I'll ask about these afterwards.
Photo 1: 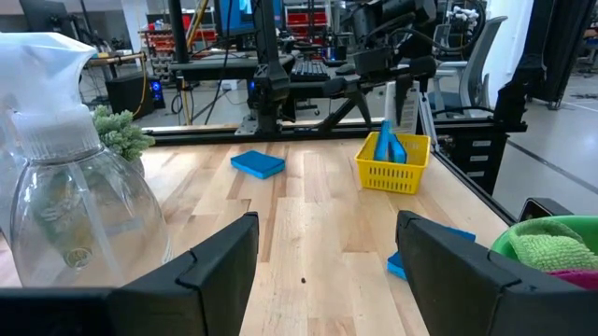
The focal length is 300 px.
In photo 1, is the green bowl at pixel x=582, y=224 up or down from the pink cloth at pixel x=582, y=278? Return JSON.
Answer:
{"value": "up"}
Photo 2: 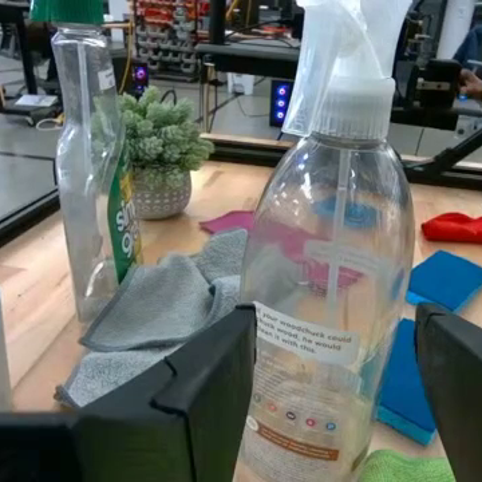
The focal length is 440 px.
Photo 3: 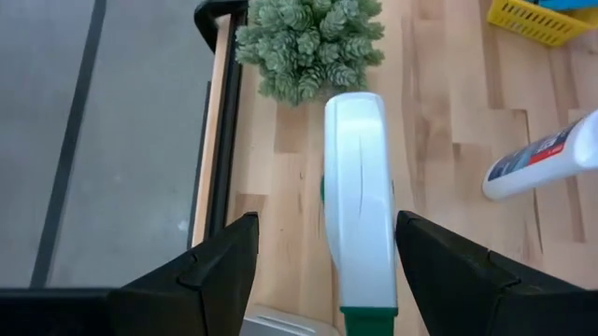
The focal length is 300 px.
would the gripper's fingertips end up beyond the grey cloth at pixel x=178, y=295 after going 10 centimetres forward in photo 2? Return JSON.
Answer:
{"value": false}
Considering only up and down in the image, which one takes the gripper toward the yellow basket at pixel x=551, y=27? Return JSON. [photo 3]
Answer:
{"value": "up"}
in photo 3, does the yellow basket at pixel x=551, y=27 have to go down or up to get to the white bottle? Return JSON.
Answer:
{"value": "down"}
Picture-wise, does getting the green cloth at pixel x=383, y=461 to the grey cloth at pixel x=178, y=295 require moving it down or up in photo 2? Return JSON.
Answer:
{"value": "up"}
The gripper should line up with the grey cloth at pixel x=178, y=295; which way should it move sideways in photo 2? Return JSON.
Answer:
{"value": "left"}
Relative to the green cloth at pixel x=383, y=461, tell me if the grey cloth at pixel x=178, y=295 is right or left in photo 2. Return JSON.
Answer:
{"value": "left"}
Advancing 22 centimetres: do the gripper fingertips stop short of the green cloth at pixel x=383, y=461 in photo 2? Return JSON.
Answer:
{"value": false}
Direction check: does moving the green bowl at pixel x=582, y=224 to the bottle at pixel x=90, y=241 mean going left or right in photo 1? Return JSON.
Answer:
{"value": "left"}
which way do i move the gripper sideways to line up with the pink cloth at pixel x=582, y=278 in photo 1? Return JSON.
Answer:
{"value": "right"}
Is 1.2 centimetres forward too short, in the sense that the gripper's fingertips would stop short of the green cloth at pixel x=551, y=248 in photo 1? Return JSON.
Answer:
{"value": true}
